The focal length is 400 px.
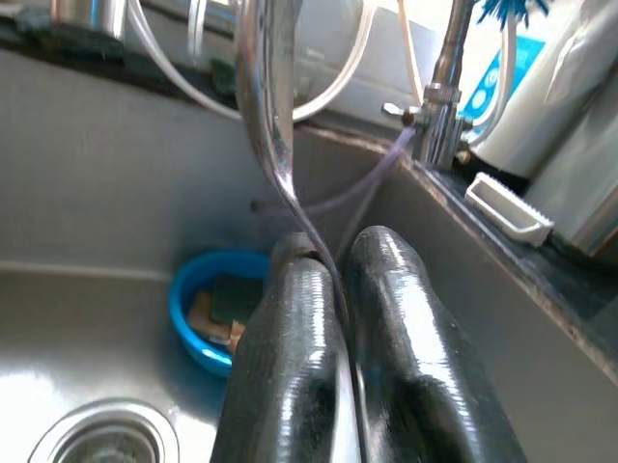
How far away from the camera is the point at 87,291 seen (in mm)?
401

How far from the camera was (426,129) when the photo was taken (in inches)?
10.34

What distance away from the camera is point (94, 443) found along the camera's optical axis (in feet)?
1.014

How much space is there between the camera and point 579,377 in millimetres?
244

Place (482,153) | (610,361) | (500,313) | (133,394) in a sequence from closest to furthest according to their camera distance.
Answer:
(610,361) < (500,313) < (133,394) < (482,153)

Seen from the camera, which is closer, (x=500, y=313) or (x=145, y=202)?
(x=500, y=313)

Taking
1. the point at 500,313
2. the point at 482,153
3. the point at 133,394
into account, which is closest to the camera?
the point at 500,313

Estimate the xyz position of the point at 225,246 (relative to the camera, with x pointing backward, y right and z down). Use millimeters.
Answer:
(-445, -97, 18)

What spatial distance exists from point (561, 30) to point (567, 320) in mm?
259

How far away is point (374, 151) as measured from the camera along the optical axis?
427 millimetres

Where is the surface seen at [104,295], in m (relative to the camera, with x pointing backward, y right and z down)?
(-0.405, -0.214, 0.068)

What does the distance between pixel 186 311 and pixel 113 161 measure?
16.1cm

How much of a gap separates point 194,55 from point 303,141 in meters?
0.134

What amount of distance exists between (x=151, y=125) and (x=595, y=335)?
0.373 metres

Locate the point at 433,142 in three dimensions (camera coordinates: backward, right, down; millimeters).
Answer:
(-264, 83, -60)

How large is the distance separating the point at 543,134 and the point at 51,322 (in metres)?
0.504

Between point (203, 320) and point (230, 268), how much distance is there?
0.070 meters

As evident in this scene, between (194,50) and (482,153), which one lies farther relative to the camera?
(482,153)

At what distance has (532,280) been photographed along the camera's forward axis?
28.9 cm

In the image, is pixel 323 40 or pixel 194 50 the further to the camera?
pixel 323 40

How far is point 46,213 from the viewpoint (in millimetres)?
360

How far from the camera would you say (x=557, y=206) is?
359 millimetres

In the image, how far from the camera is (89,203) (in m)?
0.367
